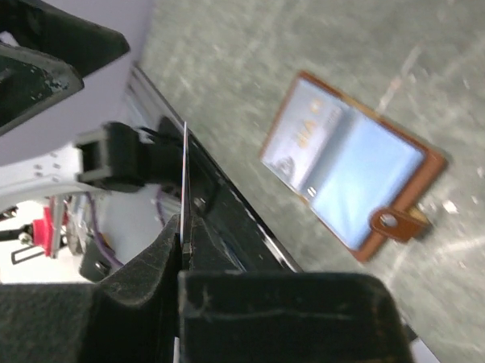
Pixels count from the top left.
Question: Longest visible extent of the card holder located at (360, 169) in cm? Return JSON.
Answer: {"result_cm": 16.5}

Question: What's the depth to the card holder located at (360, 169) in cm? Return JSON.
Answer: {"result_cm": 28.1}

Question: I'm curious how wide the card holder located at (360, 169) is. (Unit: cm) Return JSON.
Answer: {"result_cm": 9.8}

